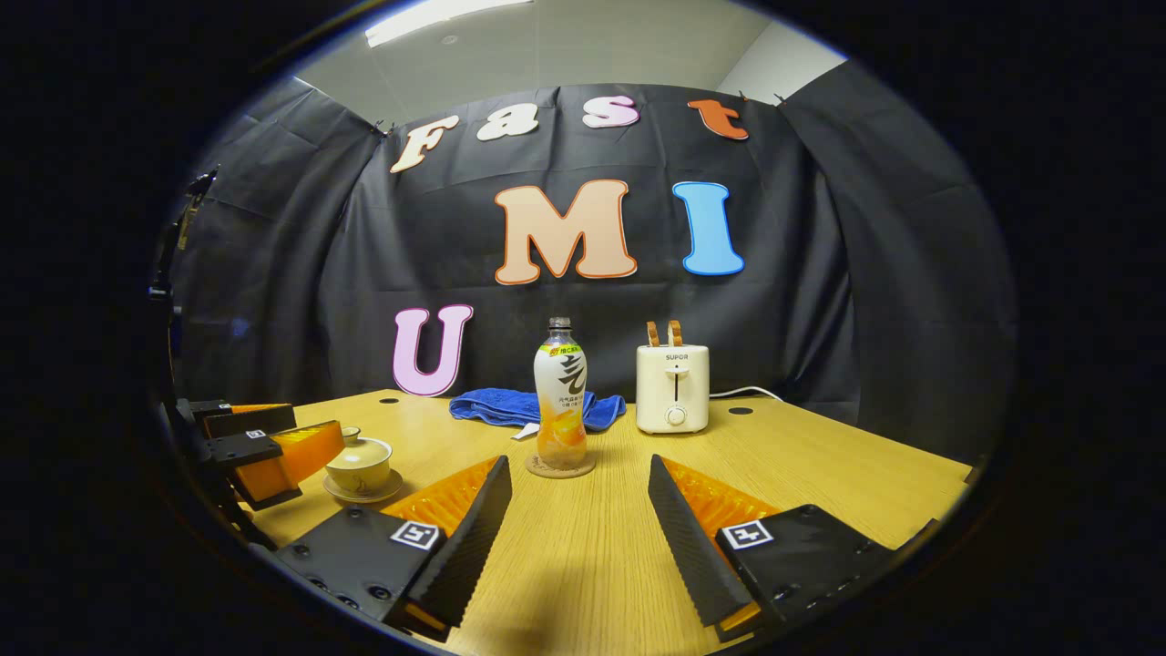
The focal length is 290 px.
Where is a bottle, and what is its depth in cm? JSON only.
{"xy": [560, 361], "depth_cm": 32.5}
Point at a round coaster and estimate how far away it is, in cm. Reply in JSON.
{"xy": [536, 466], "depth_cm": 34.7}
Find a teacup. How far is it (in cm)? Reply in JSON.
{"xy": [358, 467], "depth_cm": 18.0}
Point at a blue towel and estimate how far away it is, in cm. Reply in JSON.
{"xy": [499, 406], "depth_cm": 57.1}
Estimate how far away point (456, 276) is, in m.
0.775
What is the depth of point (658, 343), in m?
0.538
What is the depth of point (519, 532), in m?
0.201
